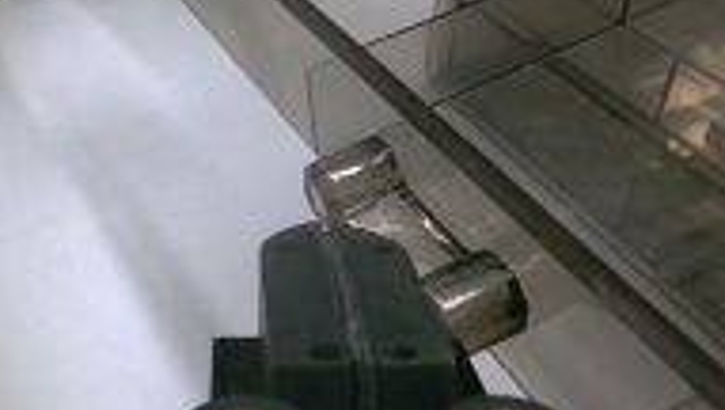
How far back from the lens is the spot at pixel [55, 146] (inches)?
Roughly 9.8 inches
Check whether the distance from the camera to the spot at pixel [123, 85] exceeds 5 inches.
Yep
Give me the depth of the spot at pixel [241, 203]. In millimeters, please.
Roughly 230 millimeters
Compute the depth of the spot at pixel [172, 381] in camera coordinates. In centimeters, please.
Roughly 18.5 centimeters
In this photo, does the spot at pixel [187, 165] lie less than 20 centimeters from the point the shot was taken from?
Nope
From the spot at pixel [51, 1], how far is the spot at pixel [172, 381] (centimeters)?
Roughly 19.4 centimeters
